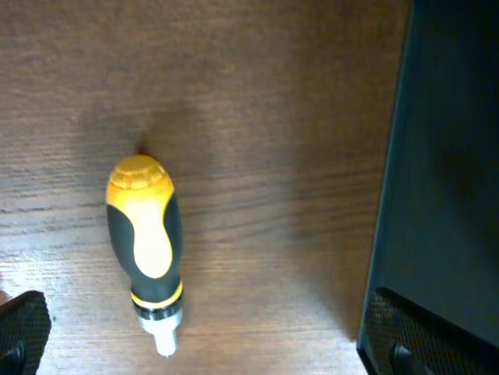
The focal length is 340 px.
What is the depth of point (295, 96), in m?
0.138
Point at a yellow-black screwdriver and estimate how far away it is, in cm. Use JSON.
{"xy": [140, 199], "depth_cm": 12.3}
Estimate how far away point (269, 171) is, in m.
0.151
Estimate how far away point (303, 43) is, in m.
0.130
